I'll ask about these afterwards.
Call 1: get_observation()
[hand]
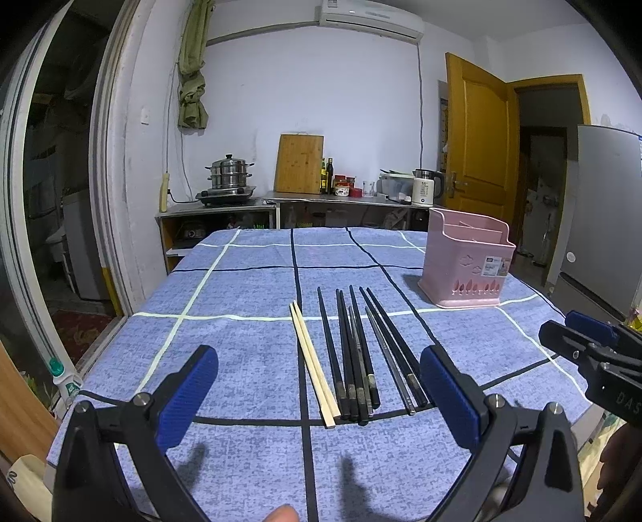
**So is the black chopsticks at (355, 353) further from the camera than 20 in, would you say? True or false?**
false

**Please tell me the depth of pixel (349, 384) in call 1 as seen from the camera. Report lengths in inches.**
about 8.3 in

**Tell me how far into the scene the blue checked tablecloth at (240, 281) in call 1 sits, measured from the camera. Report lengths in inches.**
about 15.7 in

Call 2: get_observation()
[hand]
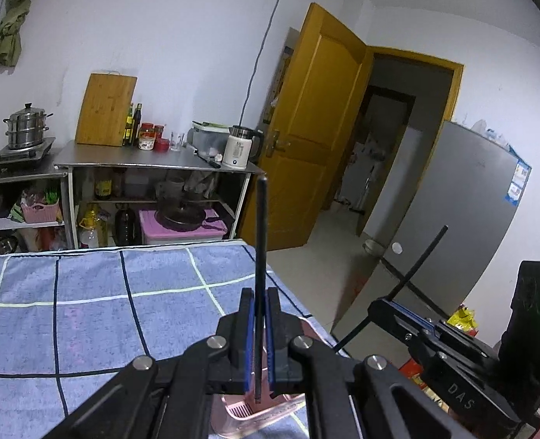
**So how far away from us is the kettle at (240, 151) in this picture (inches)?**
about 50.4 in

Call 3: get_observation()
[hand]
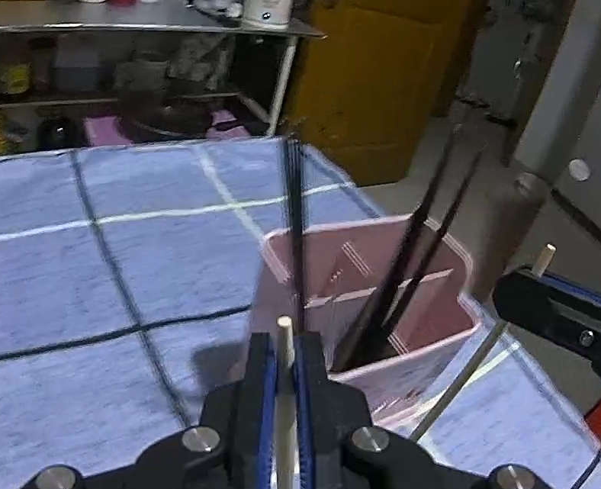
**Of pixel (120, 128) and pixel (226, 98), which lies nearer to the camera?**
pixel (120, 128)

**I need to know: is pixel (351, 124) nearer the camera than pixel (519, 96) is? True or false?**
true

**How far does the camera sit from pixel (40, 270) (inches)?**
about 15.2 in

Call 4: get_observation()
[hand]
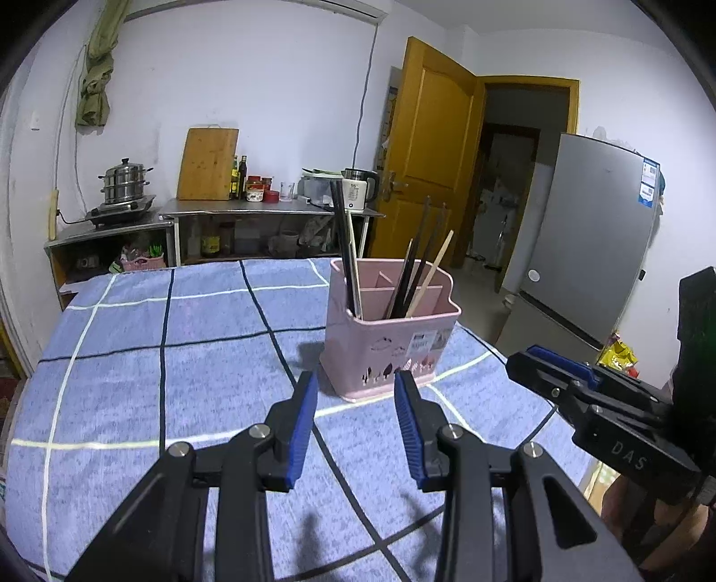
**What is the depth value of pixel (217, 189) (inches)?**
about 51.7 in

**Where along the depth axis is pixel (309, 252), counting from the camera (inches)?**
about 65.3 in

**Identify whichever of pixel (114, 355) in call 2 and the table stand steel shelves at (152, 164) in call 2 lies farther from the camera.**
the table stand steel shelves at (152, 164) in call 2

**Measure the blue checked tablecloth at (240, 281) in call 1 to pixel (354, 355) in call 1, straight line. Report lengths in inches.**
about 9.3 in

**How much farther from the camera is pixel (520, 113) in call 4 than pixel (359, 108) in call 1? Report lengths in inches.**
23.7 in

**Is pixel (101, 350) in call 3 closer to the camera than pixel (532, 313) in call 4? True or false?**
true

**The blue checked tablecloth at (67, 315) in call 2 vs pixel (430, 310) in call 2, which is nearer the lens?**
the blue checked tablecloth at (67, 315) in call 2

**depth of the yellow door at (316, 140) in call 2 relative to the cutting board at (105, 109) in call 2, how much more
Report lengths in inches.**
about 26.2 in

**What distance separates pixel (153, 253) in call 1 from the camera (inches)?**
about 47.9 in

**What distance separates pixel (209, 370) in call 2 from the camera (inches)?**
about 2.5 in

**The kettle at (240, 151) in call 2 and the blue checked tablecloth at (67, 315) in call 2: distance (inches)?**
about 45.4 in

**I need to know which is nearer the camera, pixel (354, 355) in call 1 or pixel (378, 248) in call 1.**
pixel (354, 355) in call 1

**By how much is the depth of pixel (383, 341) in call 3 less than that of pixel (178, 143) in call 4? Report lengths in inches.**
32.1 in

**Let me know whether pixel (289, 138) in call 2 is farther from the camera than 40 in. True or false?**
true

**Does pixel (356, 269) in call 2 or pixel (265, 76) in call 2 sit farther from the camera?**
pixel (356, 269) in call 2

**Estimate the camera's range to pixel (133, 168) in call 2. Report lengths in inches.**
about 49.6 in

